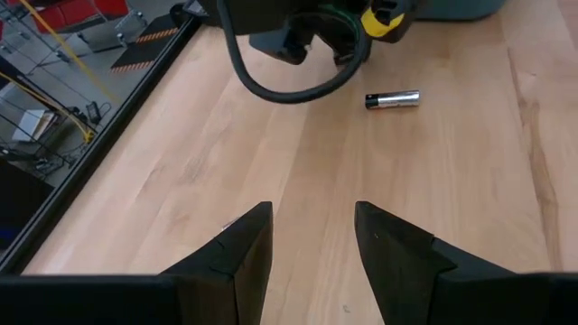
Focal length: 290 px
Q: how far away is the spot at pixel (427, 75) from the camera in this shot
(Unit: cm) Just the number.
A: 28.9
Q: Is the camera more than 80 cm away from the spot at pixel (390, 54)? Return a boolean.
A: False
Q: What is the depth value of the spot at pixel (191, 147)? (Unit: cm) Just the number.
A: 35.9
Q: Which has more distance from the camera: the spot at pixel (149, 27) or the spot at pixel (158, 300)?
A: spot at pixel (149, 27)
